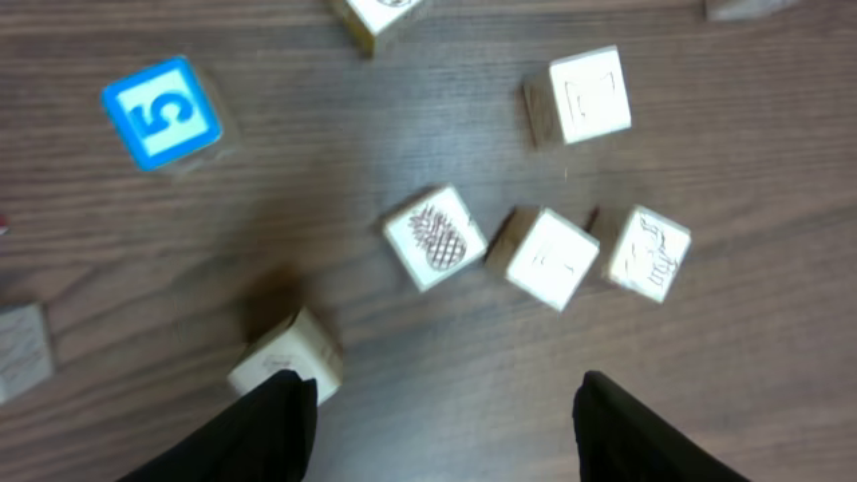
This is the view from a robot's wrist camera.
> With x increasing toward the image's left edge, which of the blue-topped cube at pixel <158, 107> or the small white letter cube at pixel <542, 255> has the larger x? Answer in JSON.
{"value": "the blue-topped cube"}
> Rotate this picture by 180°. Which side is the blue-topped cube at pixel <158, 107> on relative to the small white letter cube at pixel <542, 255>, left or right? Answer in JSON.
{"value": "right"}
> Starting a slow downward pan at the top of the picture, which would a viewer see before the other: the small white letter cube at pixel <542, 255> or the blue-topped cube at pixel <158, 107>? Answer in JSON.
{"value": "the blue-topped cube"}
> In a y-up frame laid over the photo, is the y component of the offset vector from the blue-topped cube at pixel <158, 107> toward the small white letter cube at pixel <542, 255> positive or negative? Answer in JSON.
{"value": "negative"}
